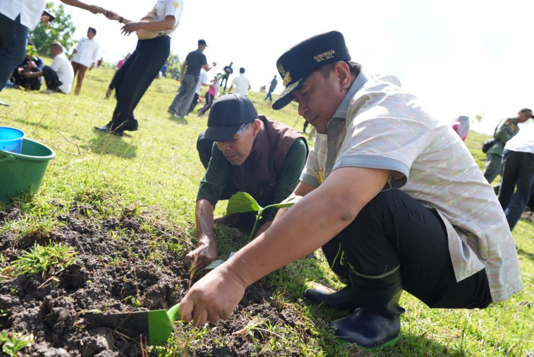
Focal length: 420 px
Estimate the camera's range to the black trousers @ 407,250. 127 centimetres.
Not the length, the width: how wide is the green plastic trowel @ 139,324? 7 centimetres.
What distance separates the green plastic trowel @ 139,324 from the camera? 112 centimetres.
